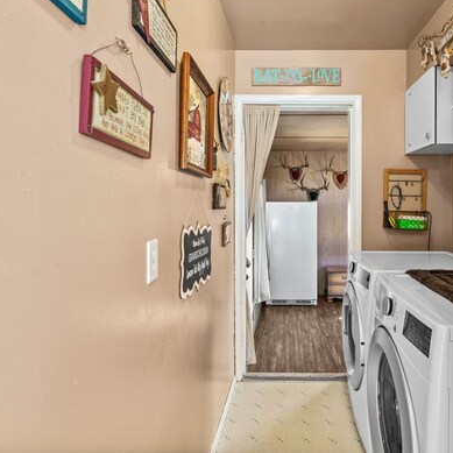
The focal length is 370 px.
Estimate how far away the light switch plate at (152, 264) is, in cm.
103.2
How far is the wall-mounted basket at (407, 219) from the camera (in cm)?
253.3
